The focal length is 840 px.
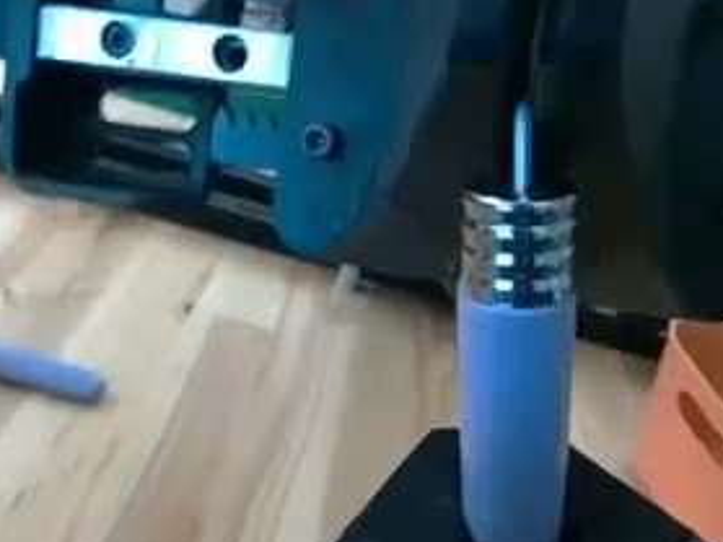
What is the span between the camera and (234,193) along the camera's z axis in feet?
1.86

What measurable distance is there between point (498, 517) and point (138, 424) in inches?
12.69

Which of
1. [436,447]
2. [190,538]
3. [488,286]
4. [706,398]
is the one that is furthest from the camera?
[706,398]

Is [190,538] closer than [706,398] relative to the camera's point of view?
Yes

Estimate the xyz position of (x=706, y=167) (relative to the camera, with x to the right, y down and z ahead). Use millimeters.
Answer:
(45, -13, 107)

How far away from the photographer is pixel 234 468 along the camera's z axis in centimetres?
36.5

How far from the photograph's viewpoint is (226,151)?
151 millimetres

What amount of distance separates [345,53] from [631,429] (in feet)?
1.33

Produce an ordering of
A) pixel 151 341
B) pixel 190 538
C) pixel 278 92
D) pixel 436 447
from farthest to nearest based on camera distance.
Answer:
pixel 151 341, pixel 190 538, pixel 278 92, pixel 436 447

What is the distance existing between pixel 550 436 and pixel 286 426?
33.4 centimetres

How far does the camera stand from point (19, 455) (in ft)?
1.12

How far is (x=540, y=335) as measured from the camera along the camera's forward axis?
0.07 meters

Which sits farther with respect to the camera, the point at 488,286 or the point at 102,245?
the point at 102,245

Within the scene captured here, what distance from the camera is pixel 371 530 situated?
0.07 m

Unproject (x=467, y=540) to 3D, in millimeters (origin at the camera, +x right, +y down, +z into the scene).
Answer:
(10, 25, 77)

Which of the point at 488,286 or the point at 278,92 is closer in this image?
the point at 488,286

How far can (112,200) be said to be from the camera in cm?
15.9

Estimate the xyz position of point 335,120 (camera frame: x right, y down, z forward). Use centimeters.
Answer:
(-0.3, -2.1, 12.2)

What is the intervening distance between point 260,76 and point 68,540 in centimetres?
23.2

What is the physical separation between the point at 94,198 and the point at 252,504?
0.22 metres

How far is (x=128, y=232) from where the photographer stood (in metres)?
0.52

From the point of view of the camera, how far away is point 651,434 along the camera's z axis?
425mm
